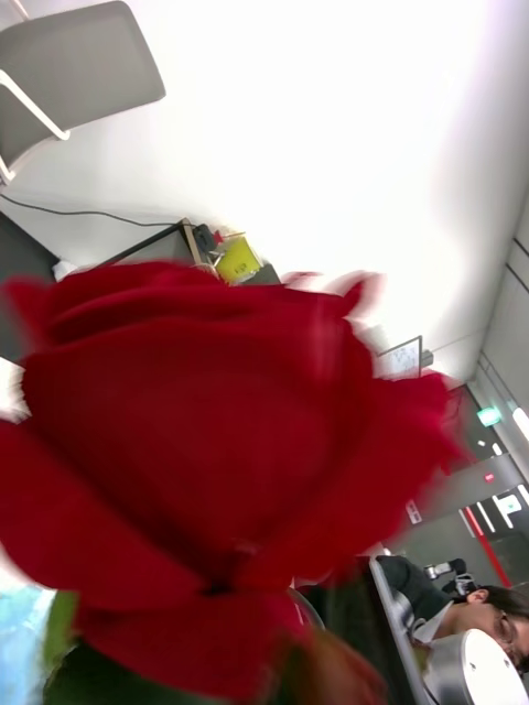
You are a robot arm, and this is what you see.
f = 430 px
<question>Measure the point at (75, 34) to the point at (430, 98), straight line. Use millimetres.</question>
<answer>1493 millimetres</answer>
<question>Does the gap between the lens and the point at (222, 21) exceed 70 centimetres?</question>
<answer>yes</answer>
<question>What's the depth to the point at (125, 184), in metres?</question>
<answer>1.898 metres</answer>
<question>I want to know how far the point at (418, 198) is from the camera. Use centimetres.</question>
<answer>236.9 centimetres</answer>
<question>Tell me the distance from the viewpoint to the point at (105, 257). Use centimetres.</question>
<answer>223.4 centimetres</answer>
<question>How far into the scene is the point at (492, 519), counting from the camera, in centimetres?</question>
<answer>400.0 centimetres</answer>
